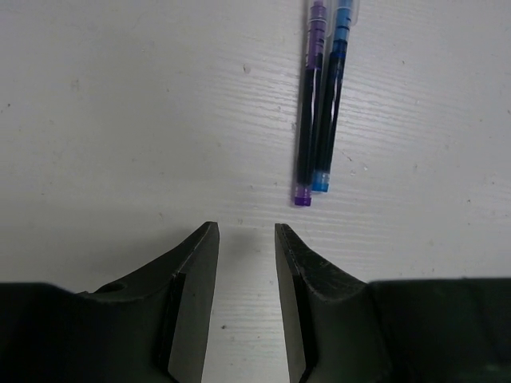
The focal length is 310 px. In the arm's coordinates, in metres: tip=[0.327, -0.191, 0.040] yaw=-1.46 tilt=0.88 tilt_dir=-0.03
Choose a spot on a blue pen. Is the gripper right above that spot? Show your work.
Blue pen: at (345, 12)
Going straight down, the gripper lands at: (239, 223)
Offset right in the image ≈ 0.060 m
Offset up in the image ≈ 0.119 m
Image right, in the arm's axes = (cos(yaw), sin(yaw)) = (cos(-1.46), sin(-1.46)) = (0.111, -0.994)
Image up, in the arm's axes = (-sin(yaw), cos(yaw)) = (0.994, 0.111)
Move = offset right × image right + offset up × image up = 0.060 × (0.111, -0.994) + 0.119 × (0.994, 0.111) = (0.125, -0.046) m
Target = tip + move = (0.327, -0.191) + (0.125, -0.046) = (0.452, -0.237) m
Distance to move = √(0.125² + (-0.046)²) = 0.133 m
Lined up (within 0.02 m)? 0.133 ≥ 0.02, so no
